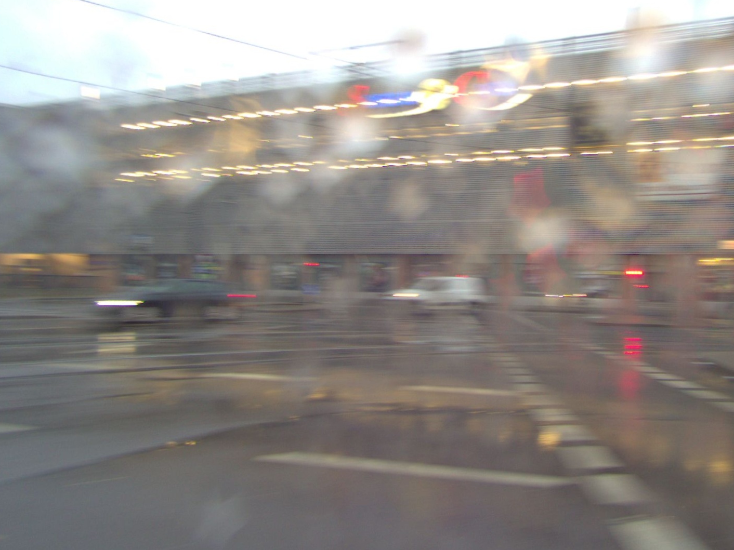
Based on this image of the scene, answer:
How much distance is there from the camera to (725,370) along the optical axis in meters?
8.25

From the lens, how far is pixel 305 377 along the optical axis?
26697 mm

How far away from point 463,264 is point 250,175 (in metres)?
25.9

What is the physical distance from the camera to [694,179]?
4024 centimetres

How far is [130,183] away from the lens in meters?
66.1

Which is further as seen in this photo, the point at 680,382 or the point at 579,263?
the point at 579,263

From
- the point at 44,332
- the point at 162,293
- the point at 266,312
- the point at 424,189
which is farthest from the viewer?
the point at 424,189

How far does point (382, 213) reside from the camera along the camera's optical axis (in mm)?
51737

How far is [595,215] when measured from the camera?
143 ft

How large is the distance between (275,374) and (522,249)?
92.0 ft

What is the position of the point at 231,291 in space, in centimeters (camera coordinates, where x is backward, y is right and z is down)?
(-1926, -488, 58)

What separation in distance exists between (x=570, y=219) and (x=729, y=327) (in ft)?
86.1

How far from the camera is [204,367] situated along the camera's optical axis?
8313 millimetres

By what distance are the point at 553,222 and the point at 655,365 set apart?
38.8 metres

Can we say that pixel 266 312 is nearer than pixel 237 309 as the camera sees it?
No

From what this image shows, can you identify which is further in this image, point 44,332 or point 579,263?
point 579,263

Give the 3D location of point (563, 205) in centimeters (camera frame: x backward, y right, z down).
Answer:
(-4468, 1778, -601)

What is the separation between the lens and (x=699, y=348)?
10151 millimetres

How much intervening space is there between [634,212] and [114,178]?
215 feet

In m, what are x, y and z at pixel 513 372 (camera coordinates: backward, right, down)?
(-7.80, 2.30, 1.46)

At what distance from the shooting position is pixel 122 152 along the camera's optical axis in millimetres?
65592

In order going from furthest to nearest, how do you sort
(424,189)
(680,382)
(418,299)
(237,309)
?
(424,189), (418,299), (237,309), (680,382)

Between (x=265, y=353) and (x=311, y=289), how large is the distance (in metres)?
3.92
